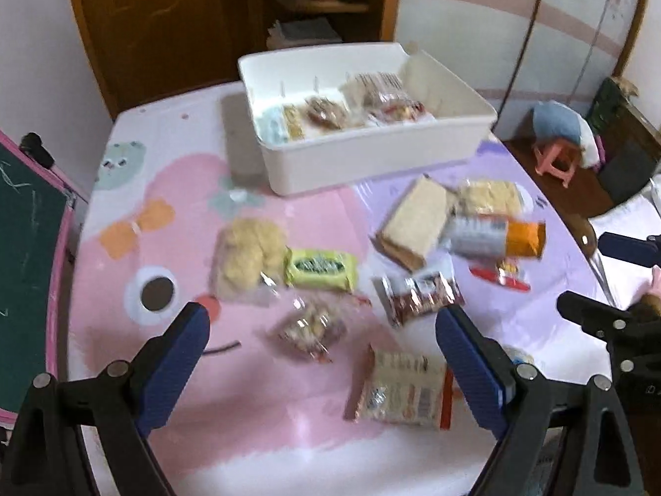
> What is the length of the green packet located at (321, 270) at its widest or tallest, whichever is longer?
0.066m
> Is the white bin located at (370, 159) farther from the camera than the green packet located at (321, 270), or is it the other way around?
the white bin
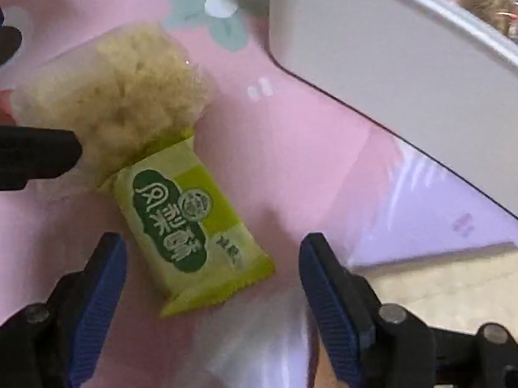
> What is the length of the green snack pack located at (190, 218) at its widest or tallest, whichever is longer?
0.067m
